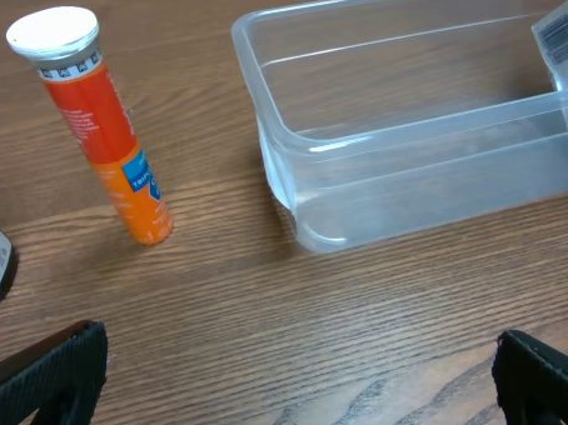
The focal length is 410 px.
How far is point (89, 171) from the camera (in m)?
0.304
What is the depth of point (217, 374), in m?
0.207
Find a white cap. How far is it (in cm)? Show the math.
Location: (54, 31)
Edge pixels: (9, 44), (96, 22)
Apparent size = √((96 - 9)² + (44 - 22)²) = 90 px
True size ≈ 3.3 cm
Distance from the camera = focal length × true size / apparent size = 410 × 3.3 / 90 = 15.0 cm
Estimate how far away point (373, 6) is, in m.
0.251
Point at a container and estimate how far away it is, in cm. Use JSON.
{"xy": [415, 138], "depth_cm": 17.3}
